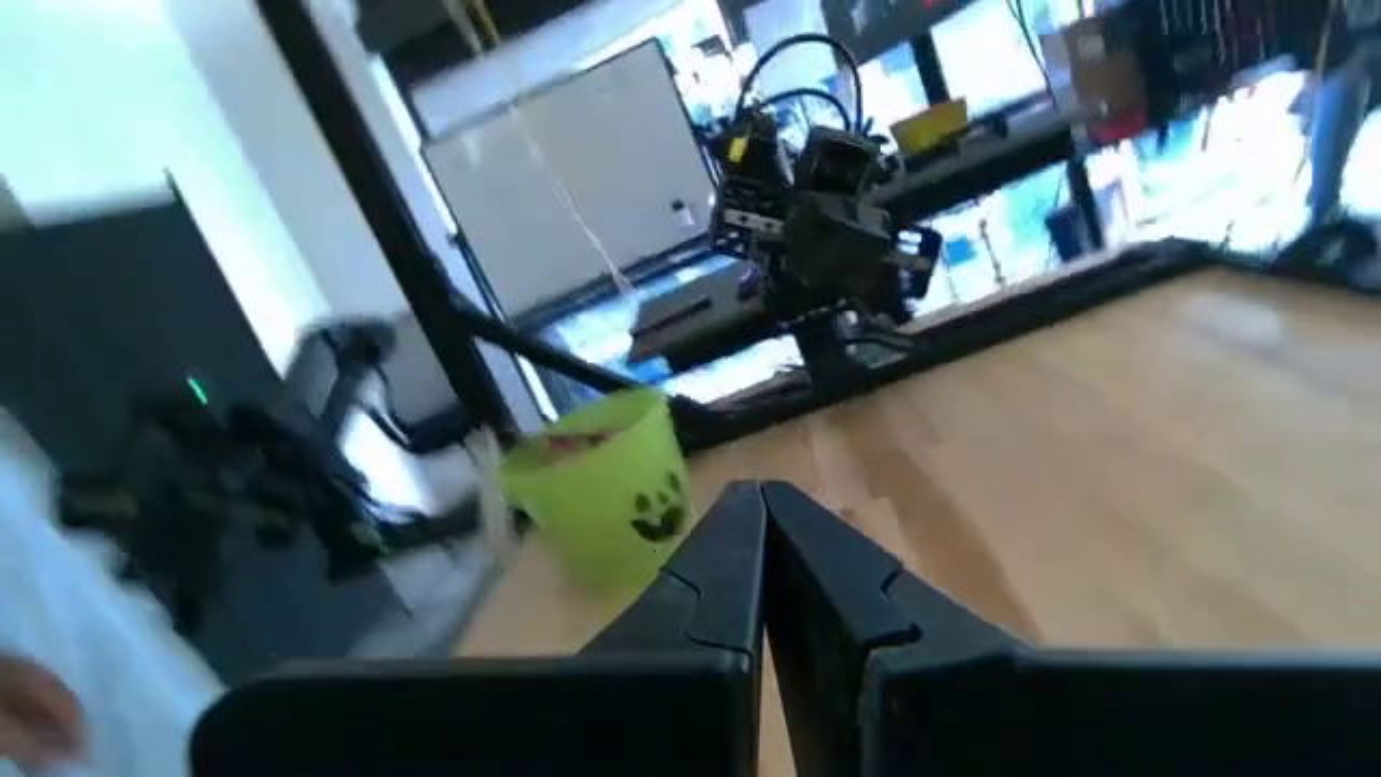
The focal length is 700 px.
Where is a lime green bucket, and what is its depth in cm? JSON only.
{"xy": [596, 482], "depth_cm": 49.9}
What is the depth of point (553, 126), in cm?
319.5
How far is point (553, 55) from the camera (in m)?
3.30
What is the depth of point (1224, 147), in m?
2.46
